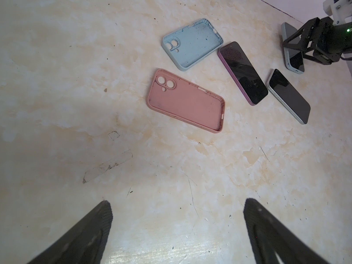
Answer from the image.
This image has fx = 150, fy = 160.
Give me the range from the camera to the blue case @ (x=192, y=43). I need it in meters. That's 0.314 meters.
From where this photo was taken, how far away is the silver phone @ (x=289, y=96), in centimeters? Roughly 37.7 centimeters from the viewpoint.
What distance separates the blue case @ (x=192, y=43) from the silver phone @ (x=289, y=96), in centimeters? Best guess: 28.0 centimeters.
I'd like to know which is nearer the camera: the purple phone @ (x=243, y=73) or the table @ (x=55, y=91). Looks like the table.
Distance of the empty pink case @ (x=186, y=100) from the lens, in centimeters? Depth: 27.6 centimeters.
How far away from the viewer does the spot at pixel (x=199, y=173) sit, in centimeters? Roughly 25.3 centimeters from the viewpoint.
